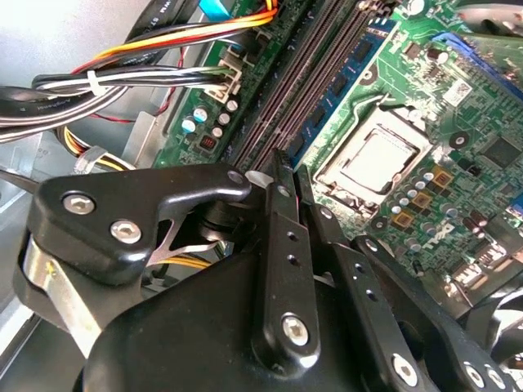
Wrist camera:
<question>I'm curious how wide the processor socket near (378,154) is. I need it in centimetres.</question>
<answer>Close to 6.4 centimetres.</answer>
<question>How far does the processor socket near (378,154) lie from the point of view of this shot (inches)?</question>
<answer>Looks like 7.8 inches.</answer>
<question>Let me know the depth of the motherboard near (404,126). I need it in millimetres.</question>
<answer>Approximately 189 millimetres.</answer>
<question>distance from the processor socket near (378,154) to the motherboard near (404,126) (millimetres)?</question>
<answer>Around 22 millimetres.</answer>
